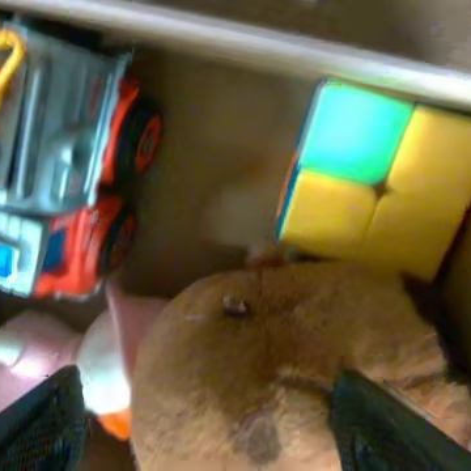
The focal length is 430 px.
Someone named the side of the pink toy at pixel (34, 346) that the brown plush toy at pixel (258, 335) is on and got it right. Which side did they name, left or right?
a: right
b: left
a
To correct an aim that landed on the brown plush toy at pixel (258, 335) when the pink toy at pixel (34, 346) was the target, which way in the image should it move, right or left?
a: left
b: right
a
